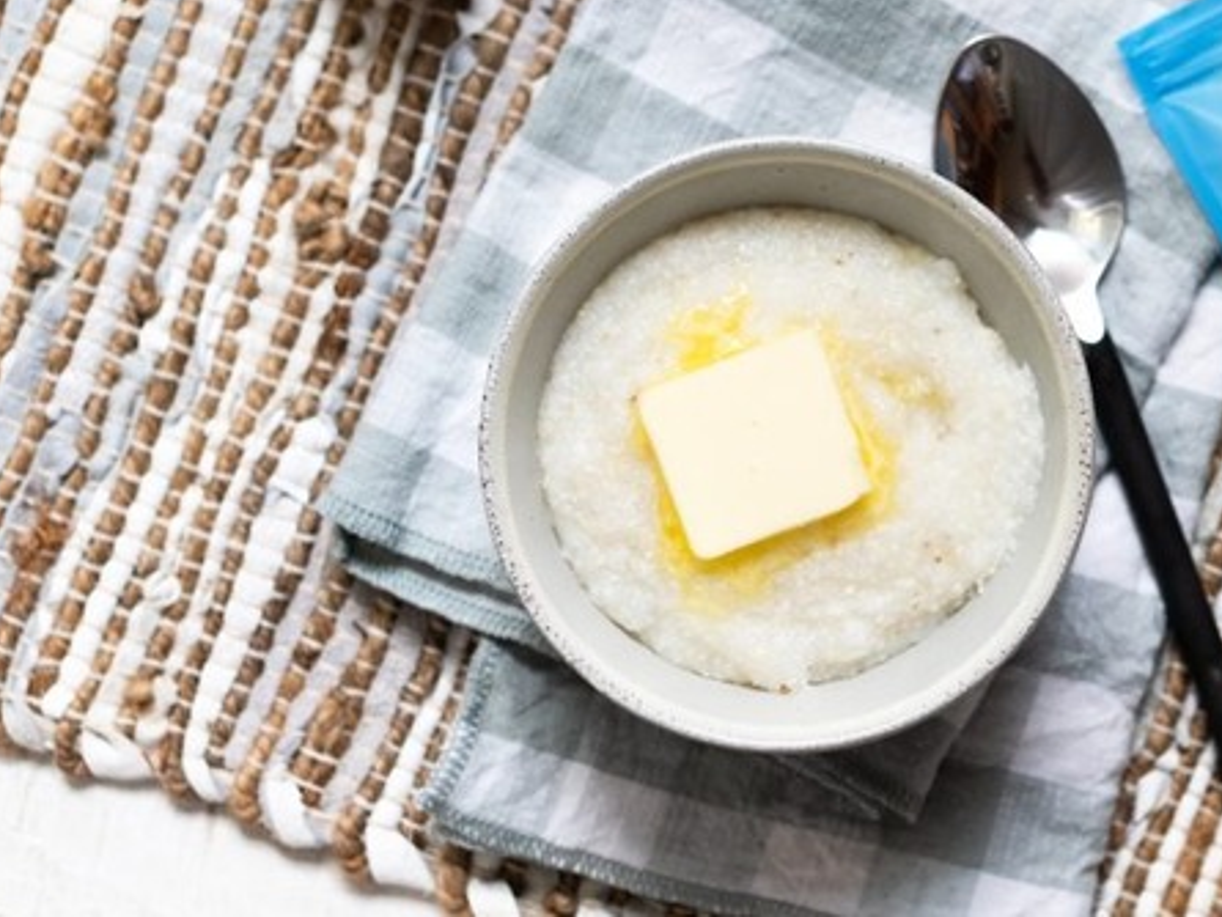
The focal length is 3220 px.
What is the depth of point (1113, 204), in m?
0.794
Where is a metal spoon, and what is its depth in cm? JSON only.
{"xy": [1077, 245], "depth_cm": 79.3}
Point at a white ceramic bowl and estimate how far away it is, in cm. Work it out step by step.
Pixel: (998, 306)
Opposite edges: (740, 745), (838, 146)
Span in pixels = √((838 - 740)² + (745 - 146)²) = 607 px
Physical span ≈ 13.9 cm
Distance = focal length × physical span / span in pixels = 3220 × 13.9 / 607 = 73.7 cm
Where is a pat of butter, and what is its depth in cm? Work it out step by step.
Pixel: (753, 443)
Opposite edges: (665, 484), (841, 404)
Span in pixels = √((841 - 665)² + (484 - 404)²) = 193 px
Physical span ≈ 4.4 cm
Distance = focal length × physical span / span in pixels = 3220 × 4.4 / 193 = 73.4 cm
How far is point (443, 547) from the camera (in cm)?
78.5
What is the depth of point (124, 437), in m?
0.806
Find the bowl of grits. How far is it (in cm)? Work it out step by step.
Pixel: (789, 443)
Opposite edges: (575, 668), (998, 223)
Span in pixels = √((998 - 575)² + (668 - 223)²) = 614 px
Physical span ≈ 14.1 cm
Distance = focal length × physical span / span in pixels = 3220 × 14.1 / 614 = 73.9 cm
